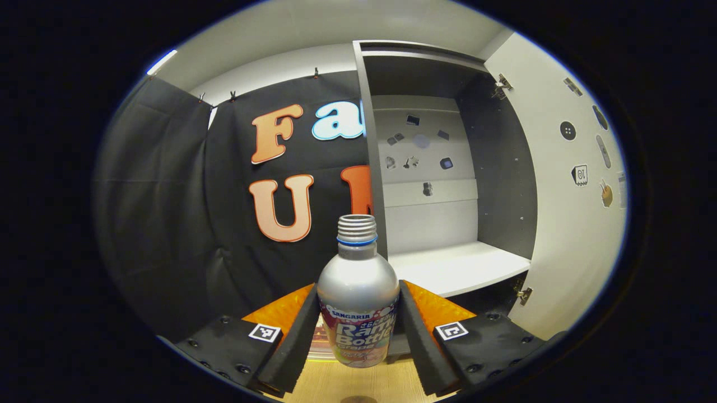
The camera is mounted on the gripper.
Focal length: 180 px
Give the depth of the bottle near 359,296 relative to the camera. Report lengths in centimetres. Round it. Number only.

10

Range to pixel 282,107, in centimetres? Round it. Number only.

75

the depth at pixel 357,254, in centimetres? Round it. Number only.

11

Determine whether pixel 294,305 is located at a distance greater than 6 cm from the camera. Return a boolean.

True

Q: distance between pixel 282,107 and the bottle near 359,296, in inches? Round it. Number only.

39

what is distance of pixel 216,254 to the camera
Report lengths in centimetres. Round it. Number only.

66

